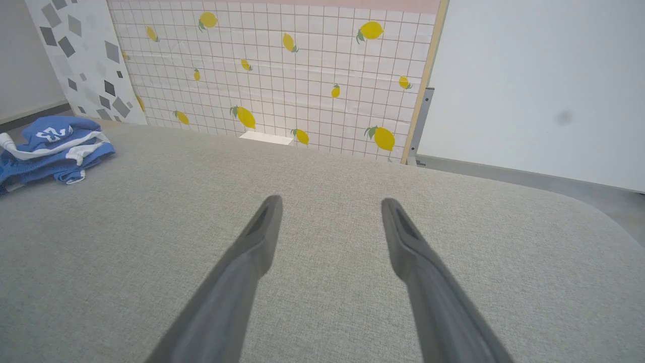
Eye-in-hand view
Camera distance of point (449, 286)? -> Approximately 66 millimetres
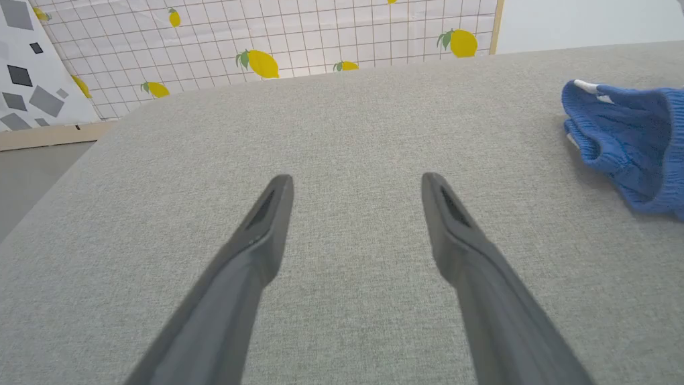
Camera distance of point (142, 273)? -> Approximately 236 millimetres
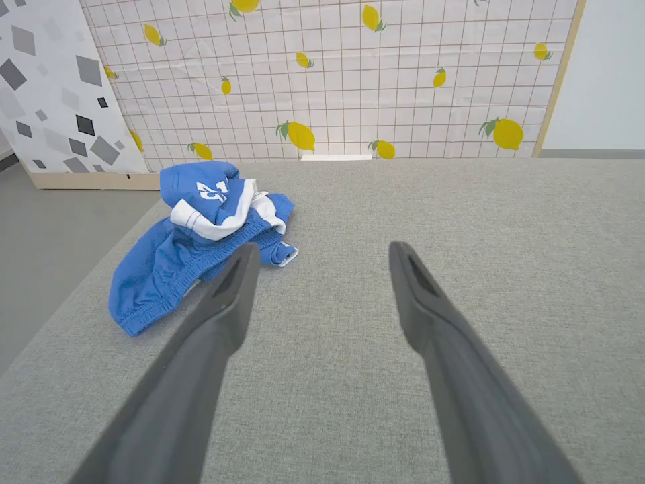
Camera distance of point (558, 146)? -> Approximately 1084 millimetres
